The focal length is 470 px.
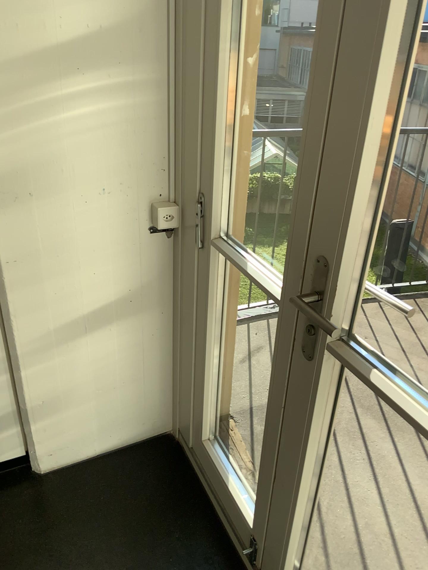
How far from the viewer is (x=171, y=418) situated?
75.1 inches

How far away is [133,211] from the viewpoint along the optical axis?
4.81 feet

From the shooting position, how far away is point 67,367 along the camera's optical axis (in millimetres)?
1608

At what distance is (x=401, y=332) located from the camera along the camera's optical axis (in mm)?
2398

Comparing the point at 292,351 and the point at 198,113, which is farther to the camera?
the point at 198,113

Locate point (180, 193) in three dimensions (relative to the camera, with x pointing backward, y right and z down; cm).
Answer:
(-143, -10, -27)

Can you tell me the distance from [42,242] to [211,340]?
59cm

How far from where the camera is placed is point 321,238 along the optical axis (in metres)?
0.87

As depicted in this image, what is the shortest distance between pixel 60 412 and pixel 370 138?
1.40 metres

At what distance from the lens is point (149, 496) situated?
1.69 m

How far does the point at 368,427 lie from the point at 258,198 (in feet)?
3.59

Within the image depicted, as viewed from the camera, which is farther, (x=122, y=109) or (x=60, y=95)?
(x=122, y=109)

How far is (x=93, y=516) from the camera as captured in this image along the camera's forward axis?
1.61 meters

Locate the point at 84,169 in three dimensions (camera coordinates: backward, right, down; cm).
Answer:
(-134, -37, -32)

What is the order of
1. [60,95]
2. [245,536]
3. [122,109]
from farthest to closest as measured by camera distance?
[245,536], [122,109], [60,95]

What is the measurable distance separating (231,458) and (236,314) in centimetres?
53

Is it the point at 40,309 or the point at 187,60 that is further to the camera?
the point at 40,309

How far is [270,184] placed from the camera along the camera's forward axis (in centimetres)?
165

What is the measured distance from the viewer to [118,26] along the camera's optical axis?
1.22 meters

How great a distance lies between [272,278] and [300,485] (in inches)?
19.9

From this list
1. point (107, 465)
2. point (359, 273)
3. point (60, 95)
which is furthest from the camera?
point (107, 465)

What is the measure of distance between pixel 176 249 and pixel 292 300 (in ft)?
2.06

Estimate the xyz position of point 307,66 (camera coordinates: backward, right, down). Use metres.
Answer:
(-1.48, 0.29, -0.68)
